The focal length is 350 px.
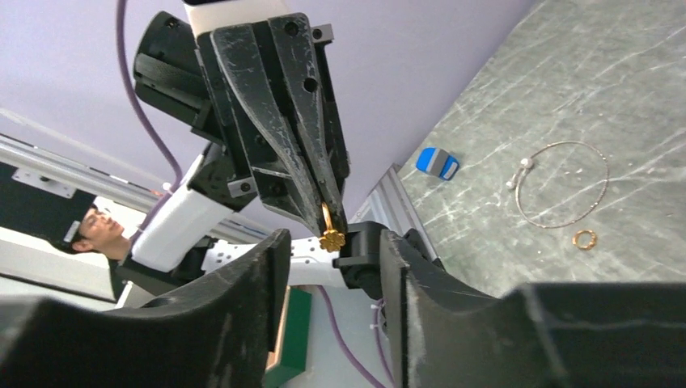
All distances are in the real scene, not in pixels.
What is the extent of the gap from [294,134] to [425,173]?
1.468 feet

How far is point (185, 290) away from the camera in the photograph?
0.09m

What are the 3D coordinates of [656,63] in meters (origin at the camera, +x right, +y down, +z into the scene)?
(0.328, -0.138, 0.371)

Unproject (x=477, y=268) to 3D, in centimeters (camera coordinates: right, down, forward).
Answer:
(16.7, 10.0, 45.7)

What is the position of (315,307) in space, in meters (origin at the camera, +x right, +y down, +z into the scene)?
(-0.074, 0.256, 0.779)

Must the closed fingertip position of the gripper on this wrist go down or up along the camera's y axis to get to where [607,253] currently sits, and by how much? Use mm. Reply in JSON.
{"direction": "down", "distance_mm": 40}

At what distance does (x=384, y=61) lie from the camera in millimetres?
631

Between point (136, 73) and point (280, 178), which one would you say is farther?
point (136, 73)

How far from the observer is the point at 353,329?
624 millimetres

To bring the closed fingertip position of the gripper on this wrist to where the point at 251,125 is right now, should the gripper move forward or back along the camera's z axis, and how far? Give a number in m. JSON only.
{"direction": "forward", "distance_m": 0.049}

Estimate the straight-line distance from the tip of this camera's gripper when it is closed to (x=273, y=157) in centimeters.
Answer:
7.5

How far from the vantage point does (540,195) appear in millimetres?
424

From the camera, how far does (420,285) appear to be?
82 mm

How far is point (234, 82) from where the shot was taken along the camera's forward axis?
0.18 meters

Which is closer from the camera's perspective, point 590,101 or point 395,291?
point 395,291

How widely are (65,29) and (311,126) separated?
2.039ft

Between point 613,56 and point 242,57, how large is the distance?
1.482 feet

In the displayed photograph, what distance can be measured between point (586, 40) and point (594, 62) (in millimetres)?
46

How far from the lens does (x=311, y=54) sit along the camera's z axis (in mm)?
186

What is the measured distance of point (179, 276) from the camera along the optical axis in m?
0.46

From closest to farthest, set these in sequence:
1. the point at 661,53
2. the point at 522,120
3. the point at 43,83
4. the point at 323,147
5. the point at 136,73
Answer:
the point at 323,147, the point at 136,73, the point at 661,53, the point at 522,120, the point at 43,83

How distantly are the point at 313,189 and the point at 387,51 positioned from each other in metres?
0.53

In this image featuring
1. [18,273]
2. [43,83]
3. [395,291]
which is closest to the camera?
[395,291]

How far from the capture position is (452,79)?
66.2cm

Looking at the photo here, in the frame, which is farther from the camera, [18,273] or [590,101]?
[18,273]

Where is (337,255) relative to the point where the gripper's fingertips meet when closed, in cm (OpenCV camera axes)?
(-0.9, 6.3, 30.1)

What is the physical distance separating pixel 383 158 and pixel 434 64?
0.689 ft
